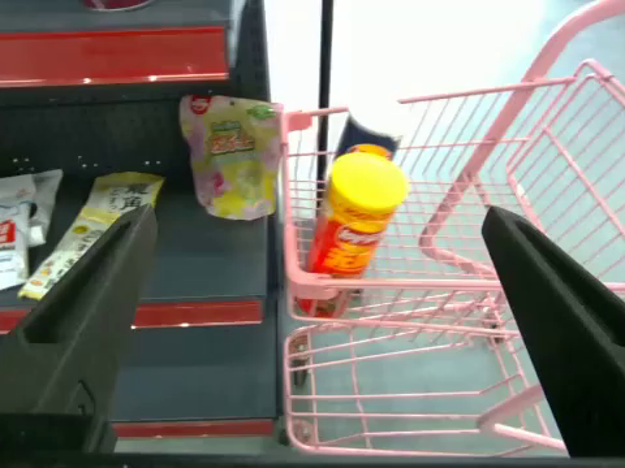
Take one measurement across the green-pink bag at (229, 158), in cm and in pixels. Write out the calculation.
Real size ~ 20.1 cm
Edge pixels: (229, 96), (229, 219)
Apparent size = 219 - 96 = 123 px
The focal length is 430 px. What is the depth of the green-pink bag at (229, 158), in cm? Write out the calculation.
Distance from the camera = focal length * real size / apparent size = 430 * 20.1 / 123 = 70.3 cm
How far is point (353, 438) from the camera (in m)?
0.974
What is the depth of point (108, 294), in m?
0.086
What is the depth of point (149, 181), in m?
0.798
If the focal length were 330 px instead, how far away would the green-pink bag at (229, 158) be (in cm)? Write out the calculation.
Distance from the camera = focal length * real size / apparent size = 330 * 20.1 / 123 = 53.9 cm
